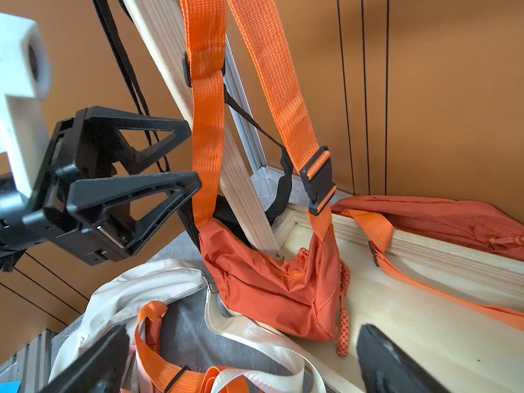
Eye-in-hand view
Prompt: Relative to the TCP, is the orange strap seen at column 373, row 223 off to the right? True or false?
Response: true

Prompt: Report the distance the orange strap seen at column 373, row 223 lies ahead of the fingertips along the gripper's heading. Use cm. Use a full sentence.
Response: Along where the gripper points, the separation between its tips and the orange strap seen at column 373, row 223 is 26.8cm.

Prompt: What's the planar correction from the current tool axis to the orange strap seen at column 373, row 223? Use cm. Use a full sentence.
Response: To line the gripper up with the orange strap seen at column 373, row 223 in its own frame, it should move 20.9cm right and 11.0cm down.

